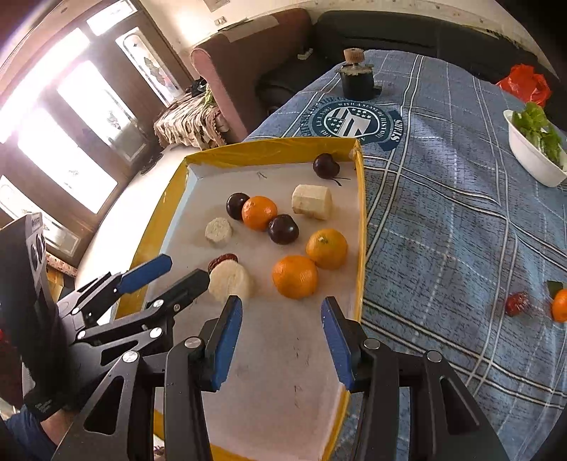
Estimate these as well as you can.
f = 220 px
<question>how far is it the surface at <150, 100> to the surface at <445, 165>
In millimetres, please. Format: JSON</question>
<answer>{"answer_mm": 3211}</answer>
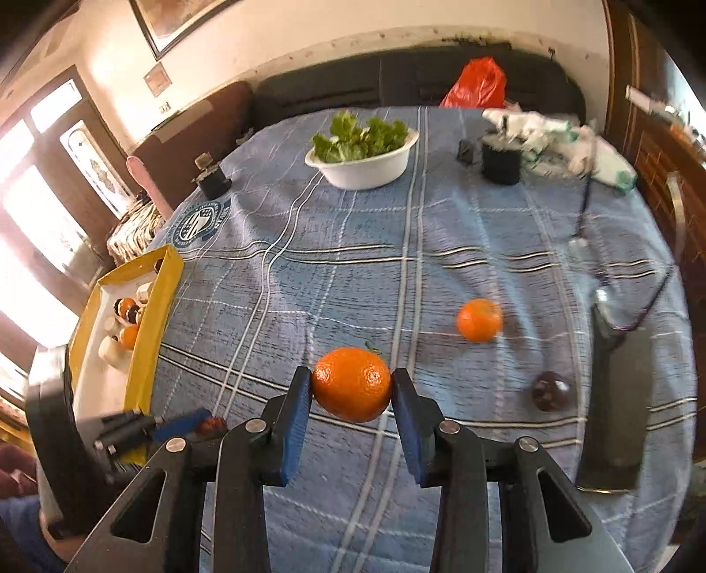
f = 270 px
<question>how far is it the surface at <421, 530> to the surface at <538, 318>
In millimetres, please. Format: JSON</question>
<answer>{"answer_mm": 188}</answer>
